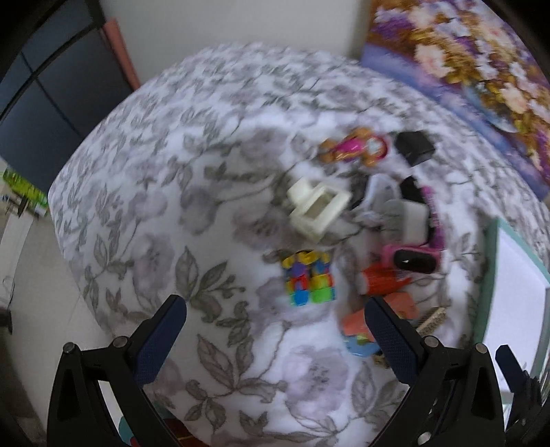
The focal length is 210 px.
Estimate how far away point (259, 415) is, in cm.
14.1
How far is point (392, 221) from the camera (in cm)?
16.7
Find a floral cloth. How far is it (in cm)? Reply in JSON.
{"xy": [154, 213], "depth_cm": 22.4}
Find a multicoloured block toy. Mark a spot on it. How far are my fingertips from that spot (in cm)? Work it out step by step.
Where the fingertips would meet: at (273, 291), depth ≈ 13.1 cm
Multicoloured block toy: at (310, 278), depth ≈ 15.7 cm
Forward = object depth − fingertip depth = 15.7 − 13.1 = 2.6 cm
Right of the fingertips ≈ 2.8 cm
Down from the fingertips ≈ -0.3 cm
Distance = √(forward² + right² + down²) = √(2.6² + 2.8² + (-0.3)²) = 3.8 cm
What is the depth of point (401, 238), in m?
0.157
